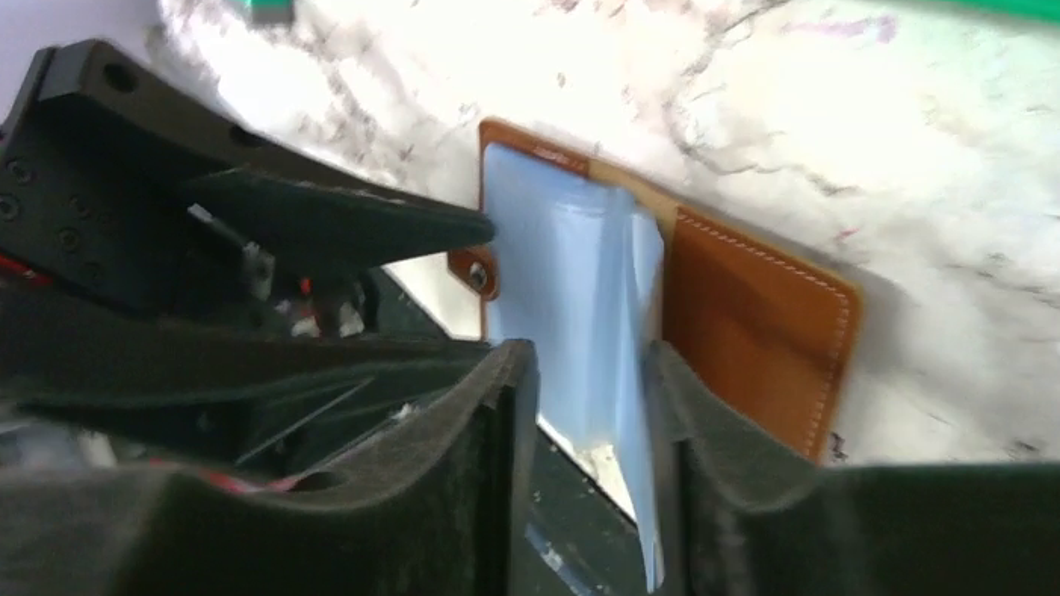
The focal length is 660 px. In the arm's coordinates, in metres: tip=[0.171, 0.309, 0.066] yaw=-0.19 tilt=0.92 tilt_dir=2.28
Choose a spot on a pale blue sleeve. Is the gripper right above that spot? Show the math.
Pale blue sleeve: at (558, 285)
Where the gripper would land: (725, 295)
Gap right in the picture: about -0.055 m
Gap up in the picture: about -0.009 m
Picture right, in the arm's axes = (cos(yaw), sin(yaw)) = (cos(-0.19), sin(-0.19)) = (0.982, -0.189)
Picture up, in the arm's axes = (-sin(yaw), cos(yaw)) = (0.189, 0.982)
Move = gap right * picture right + gap up * picture up = -0.055 * (0.982, -0.189) + (-0.009) * (0.189, 0.982) = (-0.056, 0.002) m
Goal = tip + move = (0.171, 0.309) + (-0.056, 0.002) = (0.115, 0.311) m
Distance to move = sqrt((-0.056)^2 + 0.002^2) = 0.056 m
Lined up (within 0.02 m)? 0.056 >= 0.02, so no
